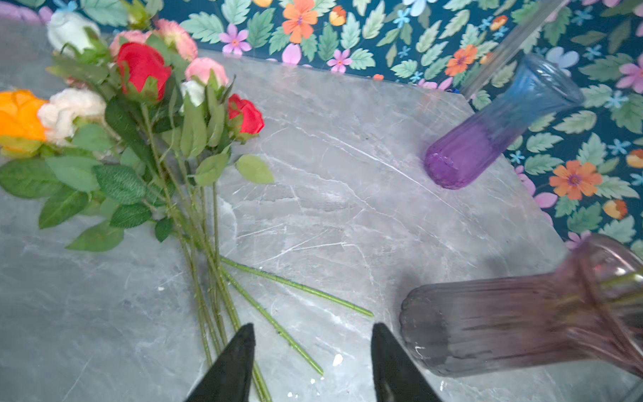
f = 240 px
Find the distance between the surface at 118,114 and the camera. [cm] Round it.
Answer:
25 centimeters
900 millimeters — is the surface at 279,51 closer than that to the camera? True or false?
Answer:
true
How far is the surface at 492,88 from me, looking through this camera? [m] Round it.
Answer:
0.75 meters
